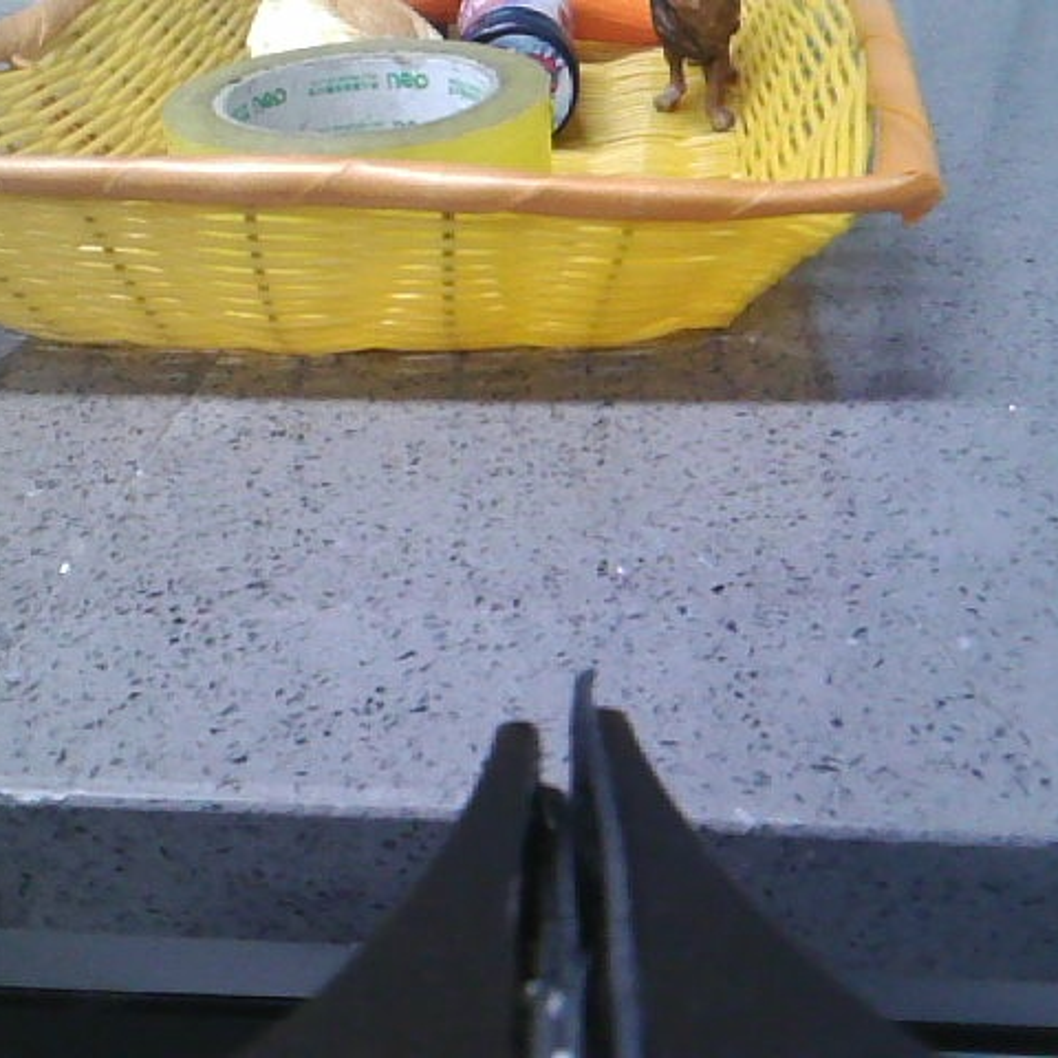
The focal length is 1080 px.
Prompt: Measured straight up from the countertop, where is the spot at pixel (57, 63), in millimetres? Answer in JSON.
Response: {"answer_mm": 47}

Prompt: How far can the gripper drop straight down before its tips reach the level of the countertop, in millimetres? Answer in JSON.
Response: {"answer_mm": 48}

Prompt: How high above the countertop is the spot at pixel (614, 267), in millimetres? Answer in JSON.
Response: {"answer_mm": 31}

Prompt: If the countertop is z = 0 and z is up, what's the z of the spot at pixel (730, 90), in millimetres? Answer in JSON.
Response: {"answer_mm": 18}

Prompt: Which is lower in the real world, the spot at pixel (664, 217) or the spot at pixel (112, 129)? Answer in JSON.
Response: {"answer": "spot at pixel (112, 129)"}

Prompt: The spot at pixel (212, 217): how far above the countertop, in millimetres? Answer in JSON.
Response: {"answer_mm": 48}

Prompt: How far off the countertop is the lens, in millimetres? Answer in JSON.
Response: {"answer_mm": 142}

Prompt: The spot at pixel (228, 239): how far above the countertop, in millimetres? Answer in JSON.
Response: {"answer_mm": 42}

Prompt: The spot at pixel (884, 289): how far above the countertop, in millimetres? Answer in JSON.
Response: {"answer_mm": 0}

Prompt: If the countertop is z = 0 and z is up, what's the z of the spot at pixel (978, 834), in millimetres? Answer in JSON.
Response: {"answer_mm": 0}

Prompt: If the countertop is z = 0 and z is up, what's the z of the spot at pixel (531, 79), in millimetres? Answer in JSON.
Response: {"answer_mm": 56}

